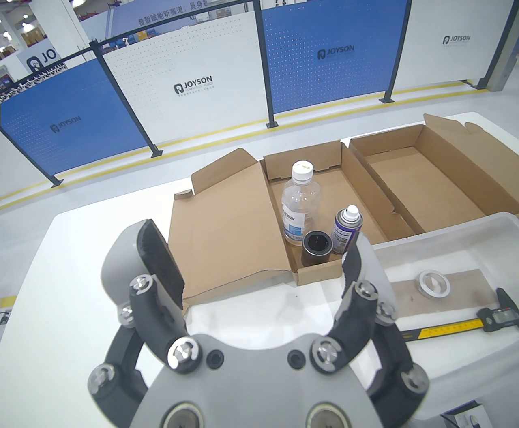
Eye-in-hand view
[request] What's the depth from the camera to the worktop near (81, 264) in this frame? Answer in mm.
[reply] 481 mm
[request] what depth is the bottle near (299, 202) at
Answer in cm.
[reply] 30.5 cm
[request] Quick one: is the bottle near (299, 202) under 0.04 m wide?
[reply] No
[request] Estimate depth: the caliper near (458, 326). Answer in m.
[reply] 0.271 m
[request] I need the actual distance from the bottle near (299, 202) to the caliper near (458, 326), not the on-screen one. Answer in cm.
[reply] 31.5 cm
